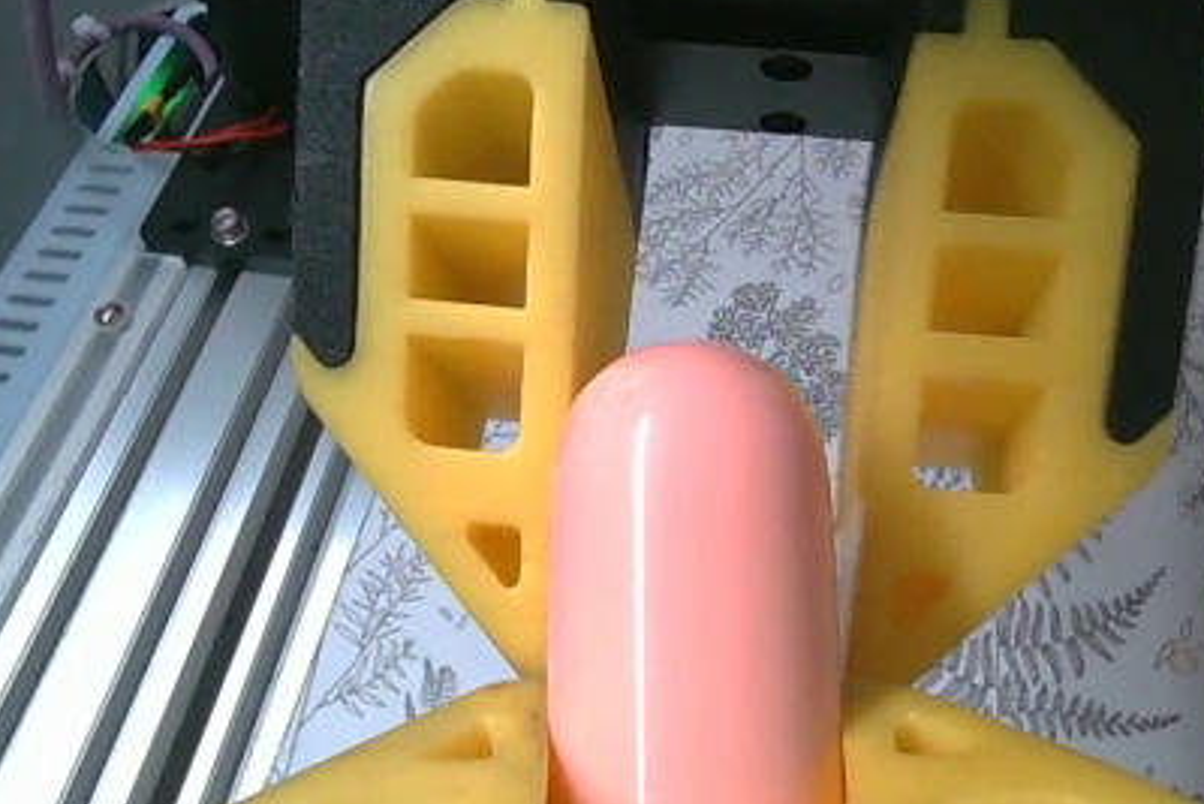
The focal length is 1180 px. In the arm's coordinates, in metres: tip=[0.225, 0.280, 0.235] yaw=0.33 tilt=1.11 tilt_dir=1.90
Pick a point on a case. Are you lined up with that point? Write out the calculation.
Case: at (693, 660)
Going straight down, the gripper lands at: (691, 745)
Gap right in the picture ≈ 0.000 m
Gap up in the picture ≈ -0.001 m
Picture right, in the arm's axes = (cos(yaw), sin(yaw)) = (cos(0.33), sin(0.33)) = (0.946, 0.324)
Picture up, in the arm's axes = (-sin(yaw), cos(yaw)) = (-0.324, 0.946)
Move = gap right * picture right + gap up * picture up = 0.000 * (0.946, 0.324) + (-0.001) * (-0.324, 0.946) = (0.000, -0.001) m
Goal = tip + move = (0.225, 0.280) + (0.000, -0.001) = (0.225, 0.279) m
Distance to move = sqrt(0.000^2 + (-0.001)^2) = 0.001 m
Lined up (within 0.02 m)? 0.001 < 0.02, so yes
